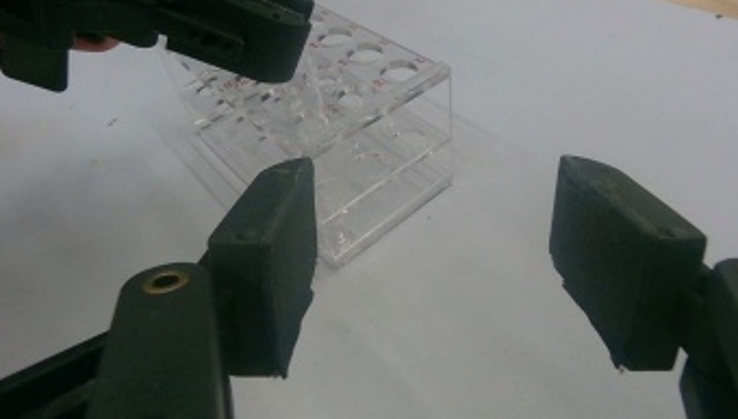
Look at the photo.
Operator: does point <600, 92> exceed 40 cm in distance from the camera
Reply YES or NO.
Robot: NO
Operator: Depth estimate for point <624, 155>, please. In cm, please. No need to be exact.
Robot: 25 cm
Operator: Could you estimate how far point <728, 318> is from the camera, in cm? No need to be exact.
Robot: 6 cm
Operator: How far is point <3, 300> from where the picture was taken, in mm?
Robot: 241 mm
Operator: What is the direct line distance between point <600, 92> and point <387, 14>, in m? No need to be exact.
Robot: 0.19 m
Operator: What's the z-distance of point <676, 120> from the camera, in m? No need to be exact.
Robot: 0.26 m
